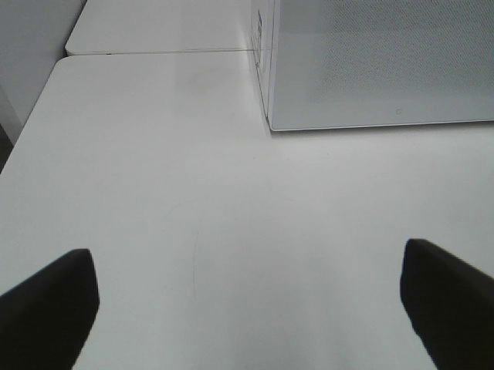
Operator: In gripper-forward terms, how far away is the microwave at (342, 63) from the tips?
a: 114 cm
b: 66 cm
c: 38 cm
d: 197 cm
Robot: c
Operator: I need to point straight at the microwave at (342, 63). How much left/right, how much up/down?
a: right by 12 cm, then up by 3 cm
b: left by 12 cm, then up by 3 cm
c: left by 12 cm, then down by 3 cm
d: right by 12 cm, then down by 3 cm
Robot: a
